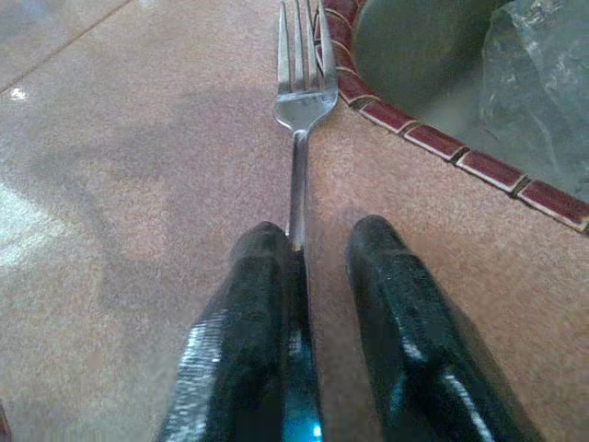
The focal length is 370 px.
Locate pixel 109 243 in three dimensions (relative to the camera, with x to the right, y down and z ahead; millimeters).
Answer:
(-61, 9, 122)

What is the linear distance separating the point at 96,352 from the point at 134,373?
1.5cm

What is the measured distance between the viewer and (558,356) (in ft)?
0.258

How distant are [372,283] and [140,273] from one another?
2.82 inches

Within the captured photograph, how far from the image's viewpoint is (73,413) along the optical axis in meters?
0.095

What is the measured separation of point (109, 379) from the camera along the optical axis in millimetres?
97

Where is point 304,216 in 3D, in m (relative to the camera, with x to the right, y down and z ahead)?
(0.003, 0.000, 0.109)

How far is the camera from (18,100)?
0.183 metres

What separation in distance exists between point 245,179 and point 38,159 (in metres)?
0.098

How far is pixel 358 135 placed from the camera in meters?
0.121

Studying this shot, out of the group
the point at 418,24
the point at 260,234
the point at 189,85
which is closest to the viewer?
the point at 260,234

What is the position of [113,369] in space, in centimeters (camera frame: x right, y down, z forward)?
(-4.8, 4.1, 9.9)

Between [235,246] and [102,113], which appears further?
[102,113]

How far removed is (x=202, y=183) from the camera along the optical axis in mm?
125

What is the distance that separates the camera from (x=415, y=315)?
0.211 feet

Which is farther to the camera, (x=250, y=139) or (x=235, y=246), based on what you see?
(x=250, y=139)

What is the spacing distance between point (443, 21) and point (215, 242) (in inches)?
8.61

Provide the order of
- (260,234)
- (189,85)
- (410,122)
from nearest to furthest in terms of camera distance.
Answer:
(260,234) → (410,122) → (189,85)

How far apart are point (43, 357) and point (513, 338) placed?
4.89 inches

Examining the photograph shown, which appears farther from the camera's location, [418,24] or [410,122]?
[418,24]

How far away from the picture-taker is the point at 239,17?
6.75 inches

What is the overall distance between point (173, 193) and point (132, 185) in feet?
0.061

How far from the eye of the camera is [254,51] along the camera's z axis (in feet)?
0.509
